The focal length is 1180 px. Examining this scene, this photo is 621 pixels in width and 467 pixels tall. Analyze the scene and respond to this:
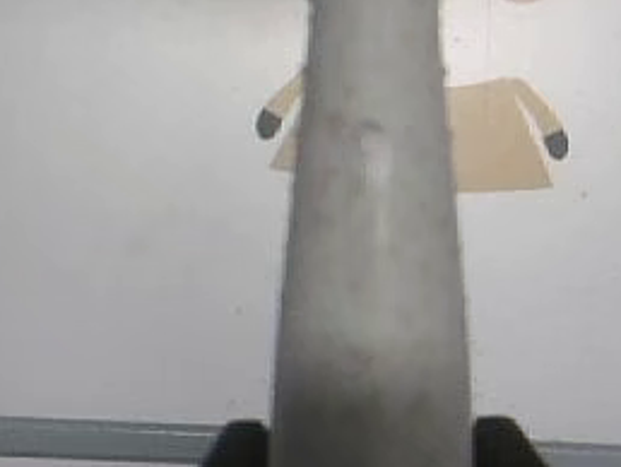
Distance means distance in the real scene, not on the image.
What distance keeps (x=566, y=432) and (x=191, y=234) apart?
9.3cm

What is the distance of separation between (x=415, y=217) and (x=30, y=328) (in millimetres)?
173

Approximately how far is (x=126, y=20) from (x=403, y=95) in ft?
0.534

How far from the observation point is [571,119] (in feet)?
0.847

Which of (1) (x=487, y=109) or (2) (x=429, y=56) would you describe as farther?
(1) (x=487, y=109)

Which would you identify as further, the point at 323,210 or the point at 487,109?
the point at 487,109

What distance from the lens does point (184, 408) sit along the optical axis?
0.259 metres

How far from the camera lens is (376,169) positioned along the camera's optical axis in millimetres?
105

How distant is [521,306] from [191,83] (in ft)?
0.286

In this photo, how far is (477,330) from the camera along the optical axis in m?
0.257

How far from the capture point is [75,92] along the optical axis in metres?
0.262

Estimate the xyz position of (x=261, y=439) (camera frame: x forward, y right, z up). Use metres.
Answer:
(0.113, -0.005, -0.020)

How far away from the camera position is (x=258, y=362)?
0.259 meters

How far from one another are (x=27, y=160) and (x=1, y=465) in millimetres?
68

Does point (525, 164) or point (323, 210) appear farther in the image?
point (525, 164)

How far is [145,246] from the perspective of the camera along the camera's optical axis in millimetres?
260

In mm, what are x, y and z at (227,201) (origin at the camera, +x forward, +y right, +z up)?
(260, -18, 7)

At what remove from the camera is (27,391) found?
260 millimetres

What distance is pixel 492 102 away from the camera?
259 millimetres

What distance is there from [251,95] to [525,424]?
94 mm

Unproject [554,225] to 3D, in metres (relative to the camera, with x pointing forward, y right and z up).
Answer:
(0.257, 0.054, 0.002)
